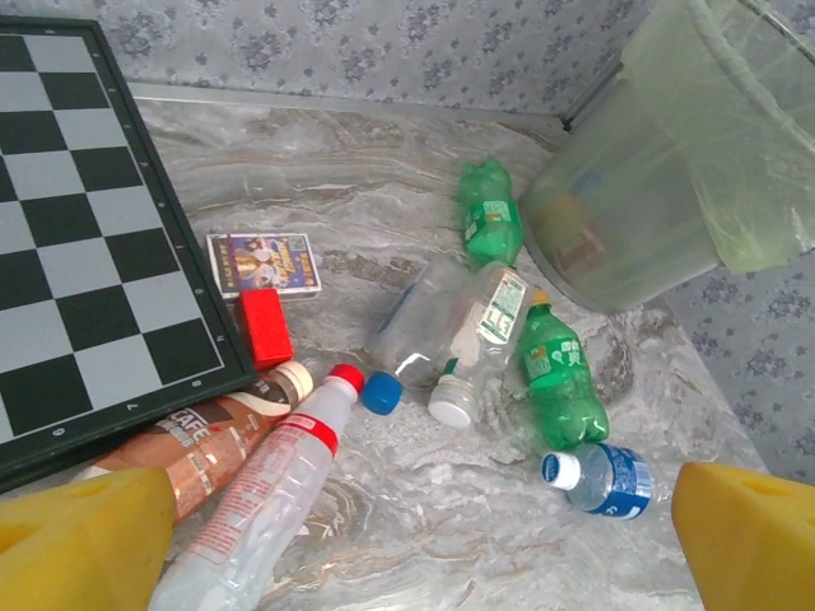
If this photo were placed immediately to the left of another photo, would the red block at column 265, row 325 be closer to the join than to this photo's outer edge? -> No.
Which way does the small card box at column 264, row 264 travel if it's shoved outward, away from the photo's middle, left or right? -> Left.
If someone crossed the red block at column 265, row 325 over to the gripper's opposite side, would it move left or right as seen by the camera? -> Right.
